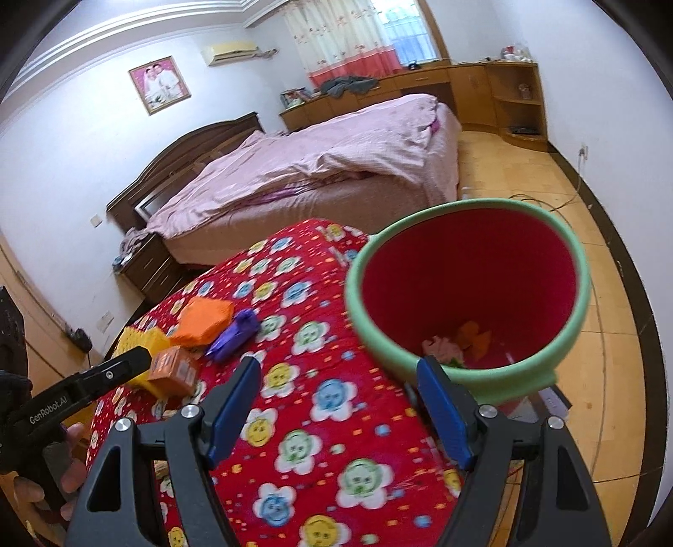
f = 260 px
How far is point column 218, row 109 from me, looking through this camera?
~2.16 m
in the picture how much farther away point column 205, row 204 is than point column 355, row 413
~1.18 m
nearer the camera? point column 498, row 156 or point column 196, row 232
point column 196, row 232
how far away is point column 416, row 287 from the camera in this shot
~0.35 m
